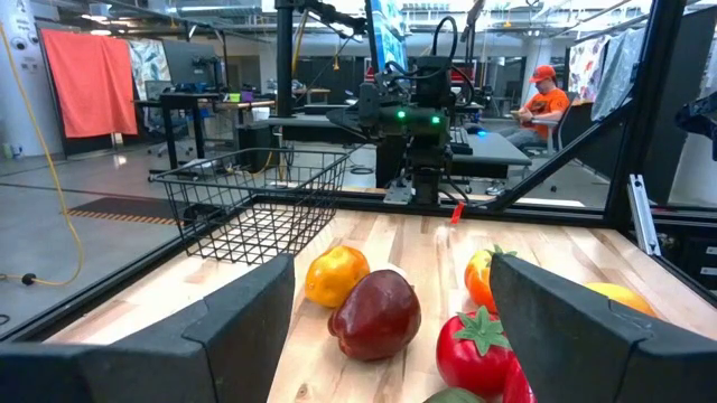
If this image were rotated 180 degrees, on which side of the orange fruit at [623, 292] would the produce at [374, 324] be, left or right? Right
From which side of the photo should a sideways-moving cover start so that the produce stays visible longer than the orange fruit at [623, 292], right or left? Right
